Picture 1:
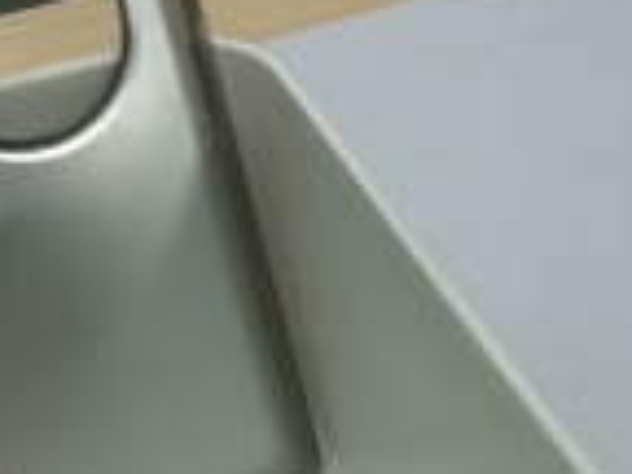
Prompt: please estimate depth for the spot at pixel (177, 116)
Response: 22.1 cm

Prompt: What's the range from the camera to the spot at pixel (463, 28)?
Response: 41.2 cm

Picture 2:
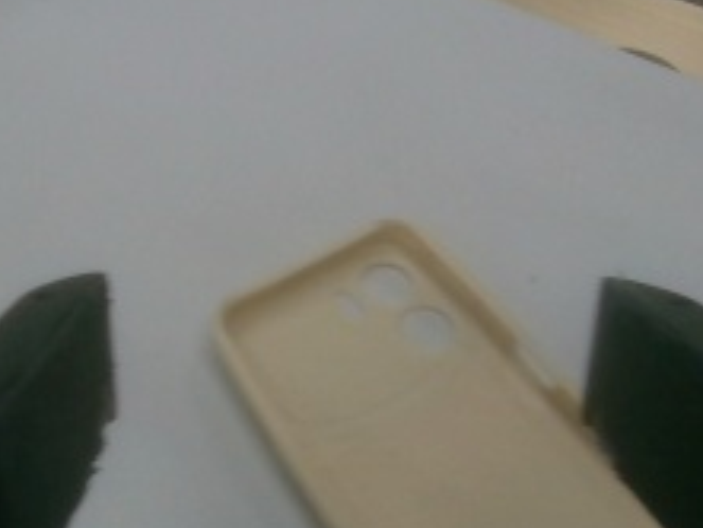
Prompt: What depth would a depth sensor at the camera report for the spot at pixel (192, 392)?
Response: 20.2 cm

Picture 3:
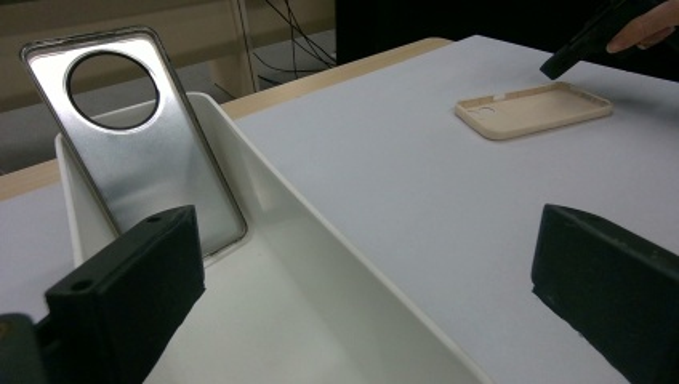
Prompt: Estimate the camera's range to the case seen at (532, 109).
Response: 41.2 cm

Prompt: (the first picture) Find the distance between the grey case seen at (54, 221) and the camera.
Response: 21.0 cm

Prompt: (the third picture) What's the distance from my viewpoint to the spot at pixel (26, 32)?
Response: 116.3 cm

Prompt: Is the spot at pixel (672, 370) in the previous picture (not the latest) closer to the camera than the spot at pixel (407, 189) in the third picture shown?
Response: Yes

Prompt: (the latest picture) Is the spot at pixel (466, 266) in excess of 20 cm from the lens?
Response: Yes

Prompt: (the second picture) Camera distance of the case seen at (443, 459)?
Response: 19.2 cm

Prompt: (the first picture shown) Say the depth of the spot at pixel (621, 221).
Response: 33.3 cm

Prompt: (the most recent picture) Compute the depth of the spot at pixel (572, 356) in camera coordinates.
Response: 19.3 cm

